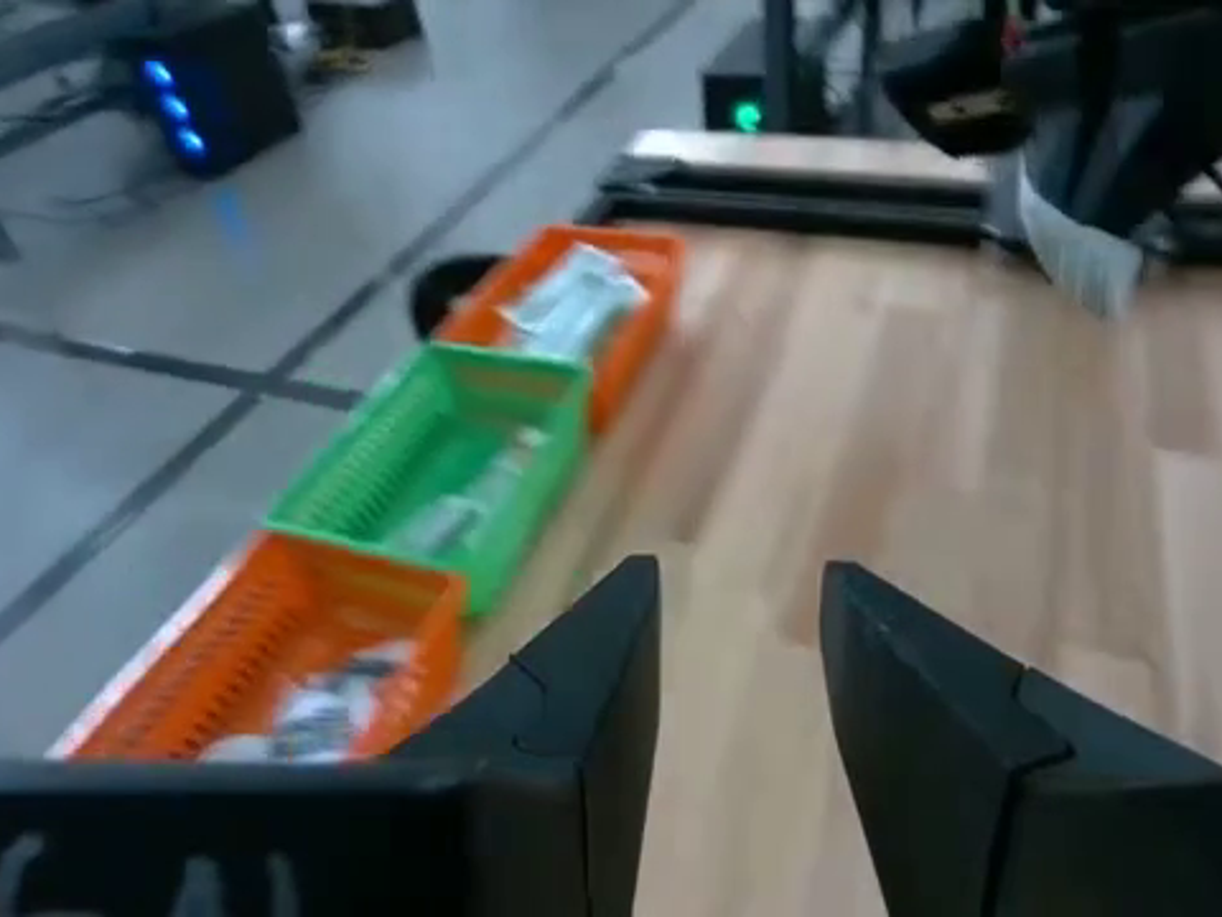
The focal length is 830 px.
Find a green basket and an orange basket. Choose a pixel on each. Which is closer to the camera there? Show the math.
Green basket: at (439, 416), depth ≈ 49.1 cm
Orange basket: at (314, 599), depth ≈ 40.1 cm
Depths: 40.1 < 49.1
Closer to the camera: orange basket
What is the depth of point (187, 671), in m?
0.35
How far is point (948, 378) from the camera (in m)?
0.51
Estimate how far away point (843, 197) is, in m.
0.67
